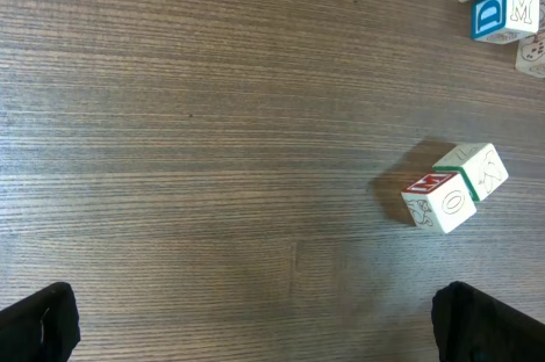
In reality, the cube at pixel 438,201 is 3.9 cm wide.
